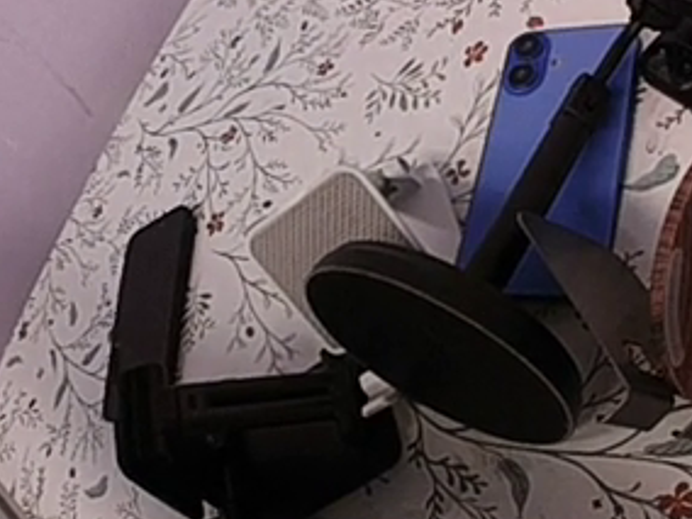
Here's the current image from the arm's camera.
camera range to the point at <317, 210> (cm) = 34.3
the point at <400, 320> depth from viewpoint (cm) = 28.2
the point at <654, 454> distance to camera (cm) = 29.0
the point at <522, 147> camera depth (cm) = 37.9
camera-to-point at <266, 91> distance (cm) = 58.5
the point at <47, 322> → the point at <266, 91> length (cm) = 26.7
the point at <47, 322> depth estimate (cm) = 66.0
